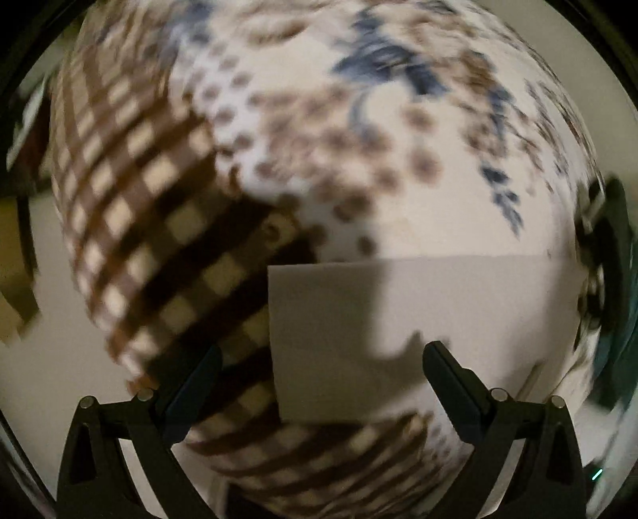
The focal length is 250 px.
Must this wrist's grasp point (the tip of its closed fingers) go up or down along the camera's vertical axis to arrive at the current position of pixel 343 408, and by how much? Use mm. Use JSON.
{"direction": "down", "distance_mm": 28}

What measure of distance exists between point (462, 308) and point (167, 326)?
0.444 ft

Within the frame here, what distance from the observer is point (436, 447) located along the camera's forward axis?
0.351 ft

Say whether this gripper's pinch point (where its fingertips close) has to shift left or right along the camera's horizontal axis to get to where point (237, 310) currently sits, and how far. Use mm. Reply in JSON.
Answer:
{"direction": "left", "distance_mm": 32}

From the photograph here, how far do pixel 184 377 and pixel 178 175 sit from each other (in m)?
0.079

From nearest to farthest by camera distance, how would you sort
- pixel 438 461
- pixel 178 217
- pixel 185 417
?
pixel 185 417
pixel 178 217
pixel 438 461

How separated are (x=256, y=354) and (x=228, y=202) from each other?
62 mm

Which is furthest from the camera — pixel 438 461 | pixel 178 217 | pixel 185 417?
pixel 438 461

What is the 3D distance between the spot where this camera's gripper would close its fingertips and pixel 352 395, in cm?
4.2

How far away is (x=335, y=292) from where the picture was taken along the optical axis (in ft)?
0.314

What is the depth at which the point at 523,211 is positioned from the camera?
11.8 cm

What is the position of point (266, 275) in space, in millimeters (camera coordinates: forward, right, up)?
(93, -21, -2)

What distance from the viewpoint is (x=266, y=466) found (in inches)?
3.61

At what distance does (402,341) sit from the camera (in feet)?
0.331

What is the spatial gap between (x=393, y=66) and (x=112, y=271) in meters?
0.176

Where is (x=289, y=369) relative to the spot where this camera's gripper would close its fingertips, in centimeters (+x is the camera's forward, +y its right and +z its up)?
(-3.7, -1.2, -0.6)

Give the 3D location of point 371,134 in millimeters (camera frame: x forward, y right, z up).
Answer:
(96, 23, 61)

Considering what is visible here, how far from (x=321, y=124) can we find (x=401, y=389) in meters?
0.127

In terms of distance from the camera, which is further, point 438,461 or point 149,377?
point 438,461

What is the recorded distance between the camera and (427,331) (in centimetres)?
10.3

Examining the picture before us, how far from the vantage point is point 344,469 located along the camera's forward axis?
99 mm

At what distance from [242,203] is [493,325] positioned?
14.3 cm

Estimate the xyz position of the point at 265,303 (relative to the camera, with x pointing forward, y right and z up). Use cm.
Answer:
(9.3, -2.1, -1.3)

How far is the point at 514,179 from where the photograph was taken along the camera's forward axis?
0.116m

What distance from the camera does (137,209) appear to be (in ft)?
0.261

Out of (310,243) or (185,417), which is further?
(310,243)
